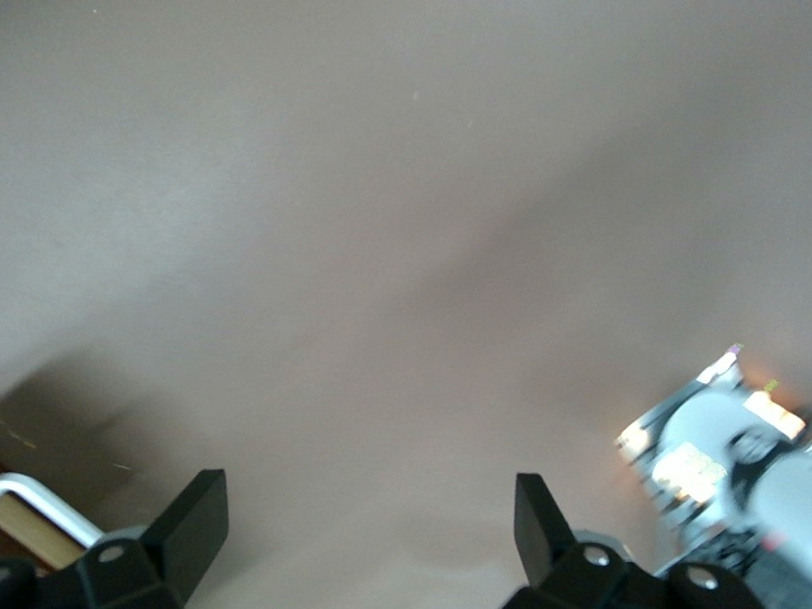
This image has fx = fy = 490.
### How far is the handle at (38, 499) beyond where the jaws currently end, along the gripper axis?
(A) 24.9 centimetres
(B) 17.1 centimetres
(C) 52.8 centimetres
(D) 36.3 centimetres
(A)

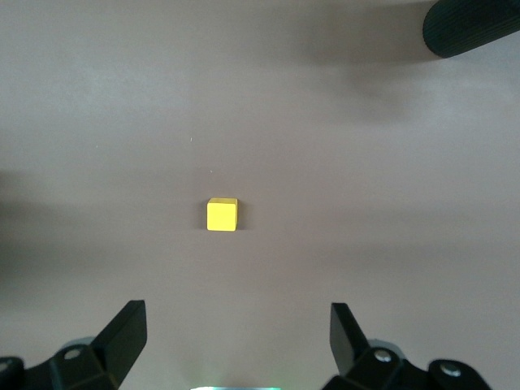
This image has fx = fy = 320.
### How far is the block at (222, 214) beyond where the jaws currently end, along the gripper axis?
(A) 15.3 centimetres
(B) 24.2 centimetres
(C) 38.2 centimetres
(C)

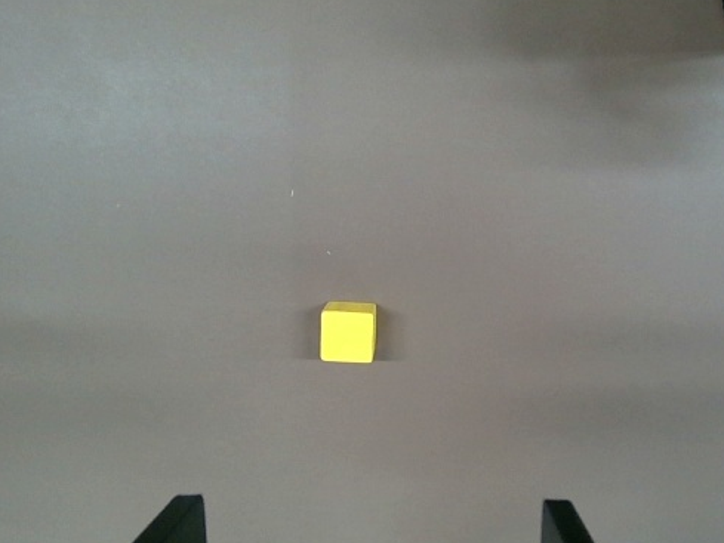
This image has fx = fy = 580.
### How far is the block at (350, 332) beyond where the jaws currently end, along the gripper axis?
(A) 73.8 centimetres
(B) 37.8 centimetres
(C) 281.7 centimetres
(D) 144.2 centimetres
(B)

